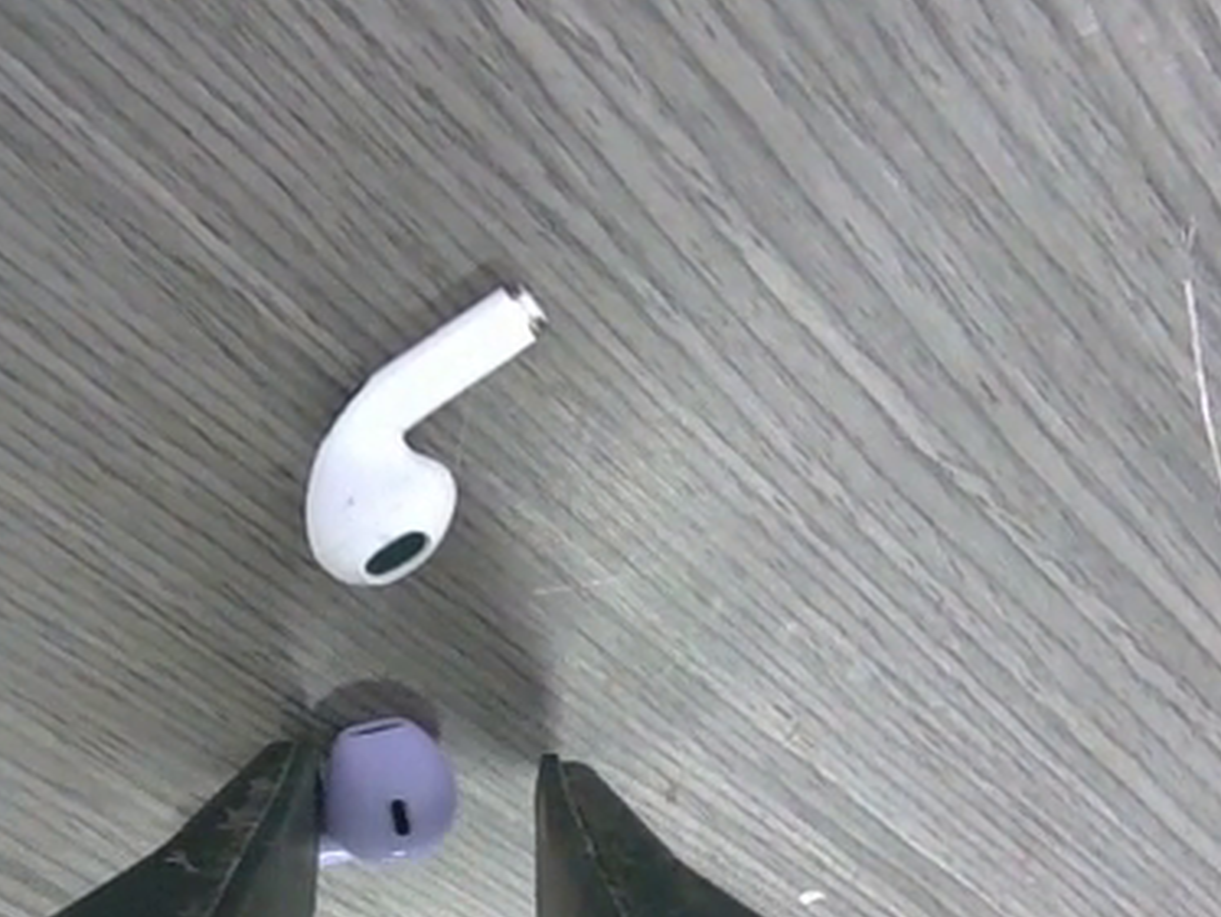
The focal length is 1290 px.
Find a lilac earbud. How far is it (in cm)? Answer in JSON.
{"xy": [390, 788], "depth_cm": 14.6}
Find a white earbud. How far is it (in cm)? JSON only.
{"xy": [383, 500], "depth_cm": 12.1}
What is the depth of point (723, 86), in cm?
12.0
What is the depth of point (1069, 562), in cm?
15.5
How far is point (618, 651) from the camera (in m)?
0.15
